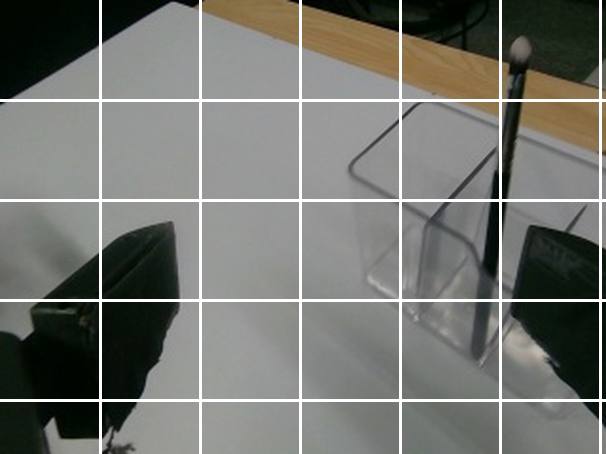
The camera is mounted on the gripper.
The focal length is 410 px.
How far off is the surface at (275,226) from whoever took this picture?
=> About 299 millimeters
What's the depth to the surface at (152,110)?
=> About 409 millimeters
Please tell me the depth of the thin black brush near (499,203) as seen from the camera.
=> About 159 millimeters
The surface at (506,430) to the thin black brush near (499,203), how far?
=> About 120 millimeters
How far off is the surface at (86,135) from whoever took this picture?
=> About 403 millimeters
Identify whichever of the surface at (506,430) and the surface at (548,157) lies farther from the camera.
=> The surface at (506,430)
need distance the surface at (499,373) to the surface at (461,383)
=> About 20 millimeters
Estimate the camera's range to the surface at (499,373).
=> About 207 millimeters
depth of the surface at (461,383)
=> About 217 millimeters
